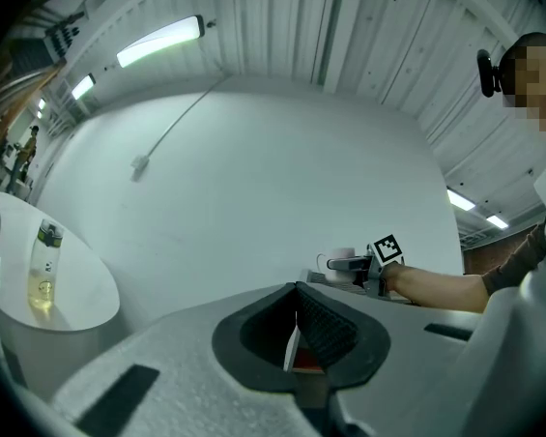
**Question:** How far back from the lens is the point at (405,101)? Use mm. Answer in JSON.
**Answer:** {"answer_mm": 803}

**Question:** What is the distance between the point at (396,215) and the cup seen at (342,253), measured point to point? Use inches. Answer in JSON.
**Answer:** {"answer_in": 18.6}

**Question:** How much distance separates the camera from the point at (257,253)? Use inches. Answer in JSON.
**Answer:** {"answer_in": 21.2}

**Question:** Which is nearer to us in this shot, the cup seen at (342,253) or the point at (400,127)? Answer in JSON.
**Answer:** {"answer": "cup seen at (342,253)"}

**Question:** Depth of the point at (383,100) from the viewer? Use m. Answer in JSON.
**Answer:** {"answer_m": 0.901}

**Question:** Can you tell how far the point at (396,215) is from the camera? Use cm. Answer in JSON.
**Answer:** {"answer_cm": 56.0}

